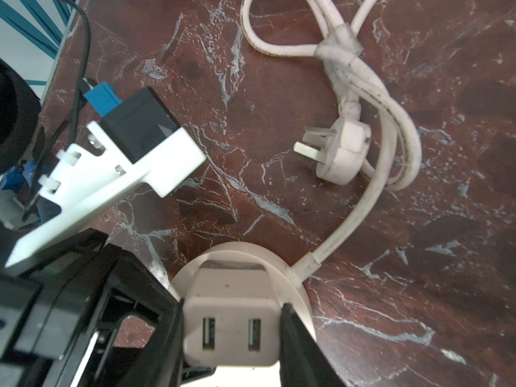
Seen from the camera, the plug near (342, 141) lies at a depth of 118 mm.
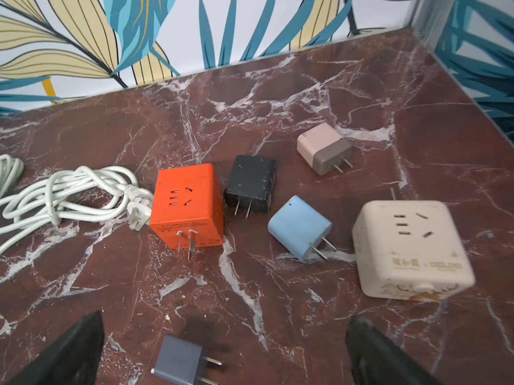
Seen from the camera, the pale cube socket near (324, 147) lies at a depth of 275 mm.
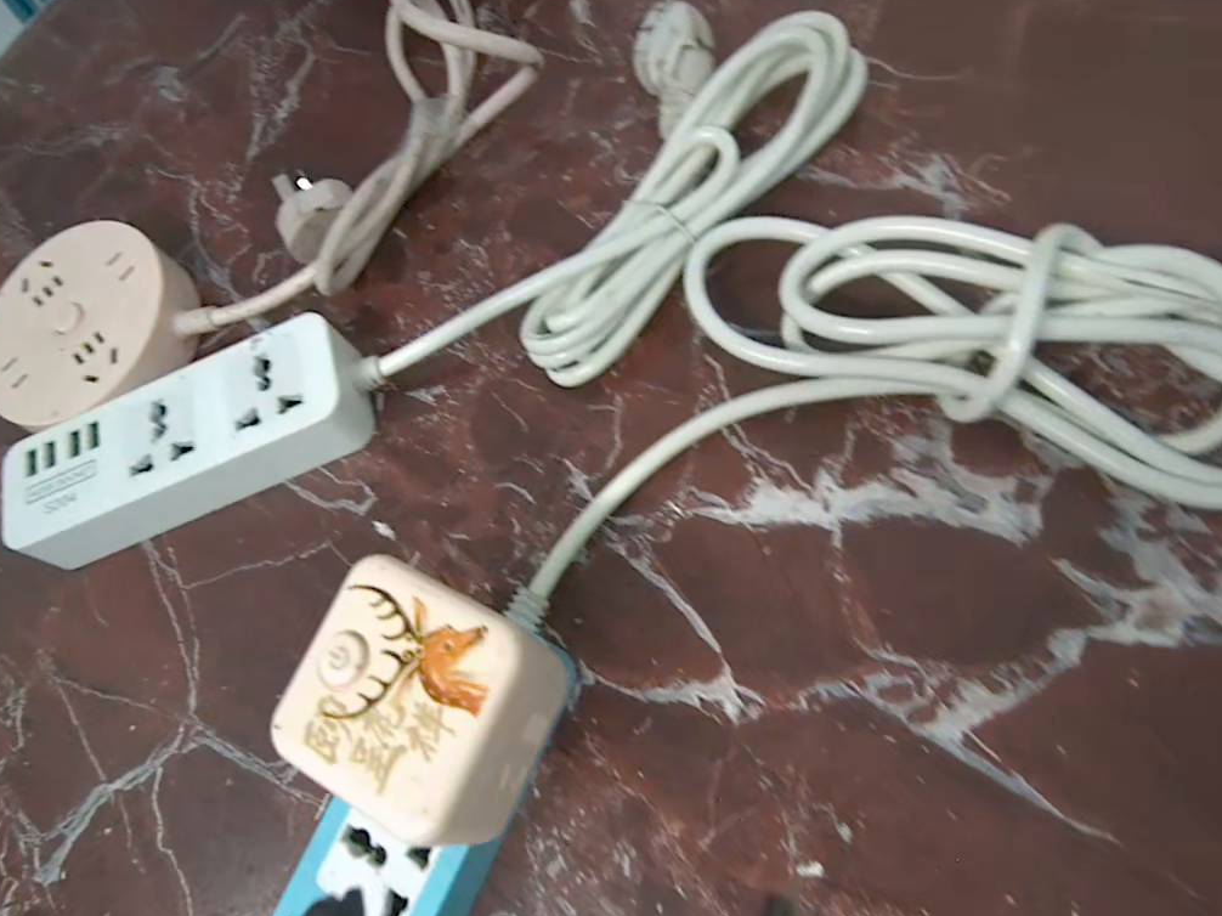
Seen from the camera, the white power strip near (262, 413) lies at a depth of 330 mm.
